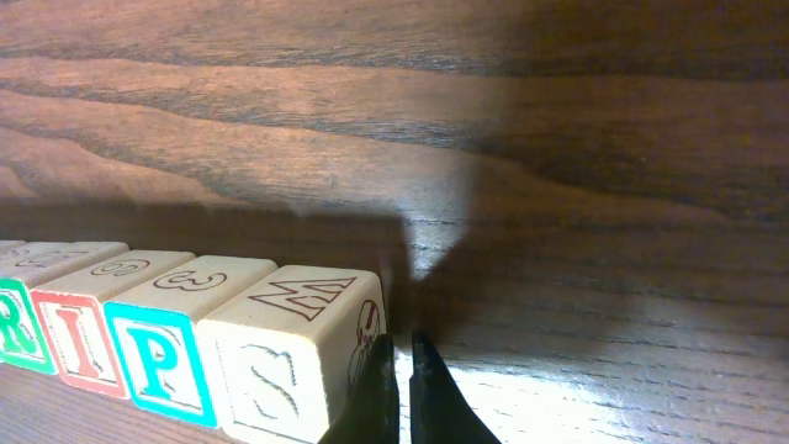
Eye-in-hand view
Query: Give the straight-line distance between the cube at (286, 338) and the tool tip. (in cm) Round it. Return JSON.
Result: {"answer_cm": 3}
